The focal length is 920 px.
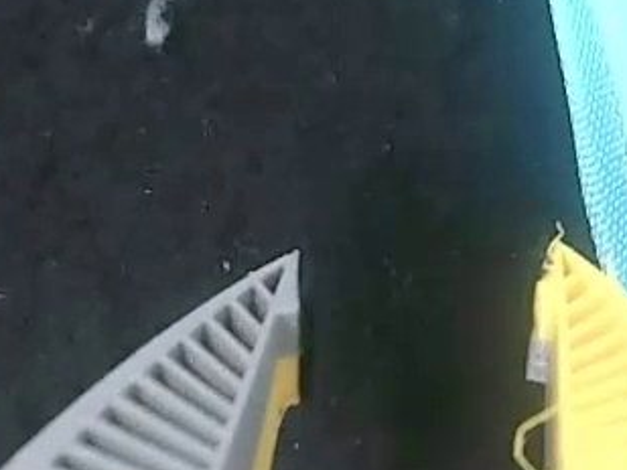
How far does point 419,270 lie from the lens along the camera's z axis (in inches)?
6.16

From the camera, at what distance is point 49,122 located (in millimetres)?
161

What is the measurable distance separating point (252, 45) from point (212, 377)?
0.236 ft

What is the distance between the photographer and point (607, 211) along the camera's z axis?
5.55 inches

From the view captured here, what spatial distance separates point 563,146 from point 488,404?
46 millimetres

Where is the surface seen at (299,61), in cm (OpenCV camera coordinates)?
(-0.3, -3.0, 15.9)

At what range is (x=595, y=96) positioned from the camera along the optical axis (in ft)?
0.456

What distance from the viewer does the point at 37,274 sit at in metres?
0.159

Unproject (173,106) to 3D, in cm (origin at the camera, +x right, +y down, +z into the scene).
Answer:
(-2.4, -2.2, 16.0)

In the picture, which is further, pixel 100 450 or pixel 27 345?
pixel 27 345

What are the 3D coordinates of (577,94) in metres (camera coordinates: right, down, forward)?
(0.043, -0.023, 0.146)

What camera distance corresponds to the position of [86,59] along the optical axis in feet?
0.528

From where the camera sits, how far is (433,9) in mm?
159

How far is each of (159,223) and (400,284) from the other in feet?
0.137

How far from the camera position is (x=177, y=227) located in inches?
6.24

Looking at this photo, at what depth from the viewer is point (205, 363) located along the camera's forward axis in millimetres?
108

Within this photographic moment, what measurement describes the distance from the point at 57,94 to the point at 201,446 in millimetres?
85

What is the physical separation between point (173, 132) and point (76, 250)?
0.025 meters

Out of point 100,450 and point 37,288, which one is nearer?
point 100,450

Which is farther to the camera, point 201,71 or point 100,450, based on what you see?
point 201,71
